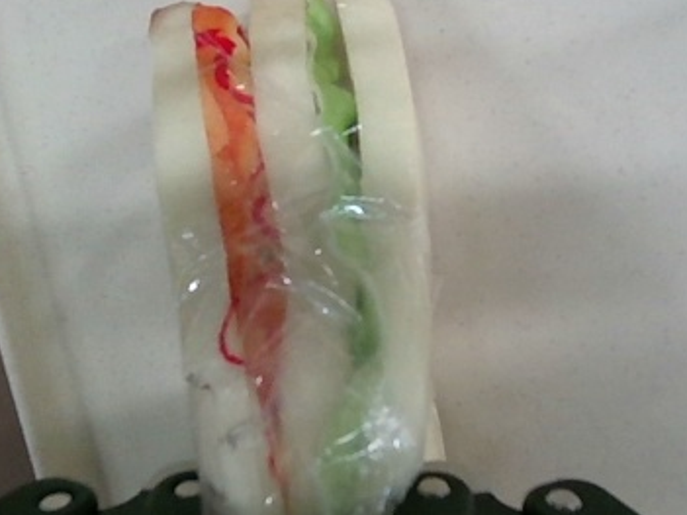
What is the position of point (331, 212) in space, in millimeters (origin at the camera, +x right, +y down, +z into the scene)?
(-2, -8, 134)

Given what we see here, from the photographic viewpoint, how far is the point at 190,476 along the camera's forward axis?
0.126 m

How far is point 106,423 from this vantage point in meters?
0.223

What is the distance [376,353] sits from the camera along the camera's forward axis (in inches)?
4.85

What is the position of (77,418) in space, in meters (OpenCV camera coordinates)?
(-0.074, 0.044, 0.222)

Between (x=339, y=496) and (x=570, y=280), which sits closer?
(x=339, y=496)

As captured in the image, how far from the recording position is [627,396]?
18.5 cm

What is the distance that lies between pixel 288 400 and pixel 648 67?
109mm

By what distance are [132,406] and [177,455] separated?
1.8cm

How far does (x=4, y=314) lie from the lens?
8.31 inches

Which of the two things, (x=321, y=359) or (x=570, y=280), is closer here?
(x=321, y=359)

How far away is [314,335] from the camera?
12.4 centimetres

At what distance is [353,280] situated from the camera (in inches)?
5.06

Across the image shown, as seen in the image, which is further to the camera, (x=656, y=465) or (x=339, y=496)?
(x=656, y=465)

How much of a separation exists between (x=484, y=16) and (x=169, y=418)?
0.447ft

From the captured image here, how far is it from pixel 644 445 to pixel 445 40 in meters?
0.110

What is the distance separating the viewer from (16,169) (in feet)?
0.676

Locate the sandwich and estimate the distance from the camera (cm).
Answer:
(288, 292), 12.7 cm
